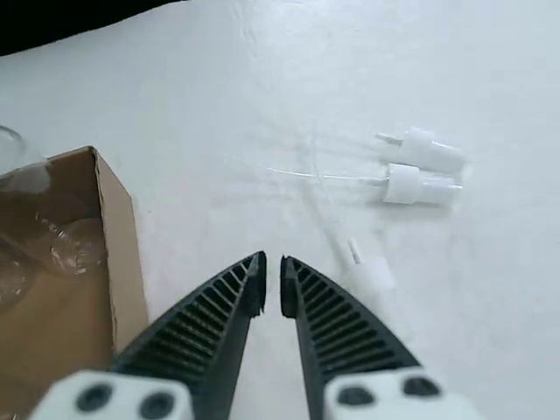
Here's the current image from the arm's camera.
Query: Has the box wall at (x=118, y=227) got more than 0.1 m of space between it and the camera? (Y/N)
Result: Y
Query: Quick one: the point at (x=247, y=28) nearer the lens than the point at (x=238, y=140)? (Y/N)
Result: N
Query: Tell me the distance from the camera to the point at (x=65, y=387). Tell me briefly.
Result: Close to 0.073 m.
Query: How distant is the point at (x=295, y=152) from the box wall at (x=118, y=227)? Answer in a sentence.
Result: My estimate is 0.134 m.
Query: how far is the point at (x=247, y=28) from the point at (x=65, y=387) in real life
Answer in a sentence.
Result: I get 0.380 m.
Query: Could you check which is nearer to the camera, the point at (x=295, y=152) or the point at (x=315, y=240)? Answer in a sentence.
Result: That would be the point at (x=315, y=240).
